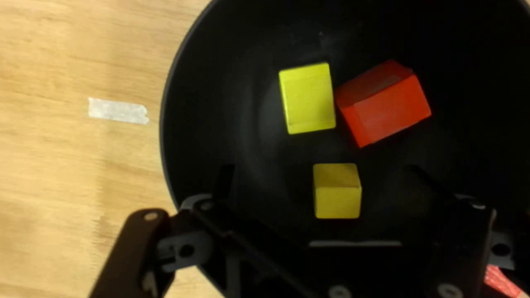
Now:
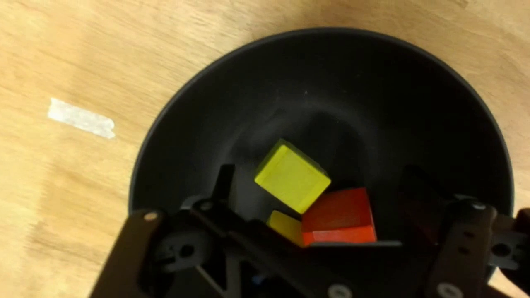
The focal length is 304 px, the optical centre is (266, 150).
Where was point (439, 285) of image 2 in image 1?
on the gripper
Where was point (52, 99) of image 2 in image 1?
[89, 99]
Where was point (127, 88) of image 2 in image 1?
[150, 72]
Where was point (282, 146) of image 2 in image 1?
moved
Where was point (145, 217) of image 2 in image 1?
on the gripper
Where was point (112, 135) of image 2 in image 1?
[147, 120]
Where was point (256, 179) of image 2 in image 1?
[286, 125]
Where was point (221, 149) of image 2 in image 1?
[248, 108]
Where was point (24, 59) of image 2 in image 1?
[60, 68]
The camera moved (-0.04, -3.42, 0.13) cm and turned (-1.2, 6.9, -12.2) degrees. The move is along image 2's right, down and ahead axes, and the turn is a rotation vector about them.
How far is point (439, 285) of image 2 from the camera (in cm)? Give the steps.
Match in image 1: it moves with the camera, so can't triangulate
Estimated depth ≈ 7.0 cm
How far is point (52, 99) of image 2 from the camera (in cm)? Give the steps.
Match in image 1: (89, 99)
Lens distortion: small
Without the rotation = (89, 99) rotated by (1.2, -6.9, 12.2) degrees = (53, 45)
Shift in y = 45 − 99 = -54 px
Pixels from centre = 45 − 150 = -105 px
Depth = (focal length × move down − pixels from centre × move ahead) / shift = (304 × (-3.42) − (-105) × 0.13) / (-54) = (-1039.68 − (-13.65)) / (-54) = -1026.03 / (-54) = 19.0 cm
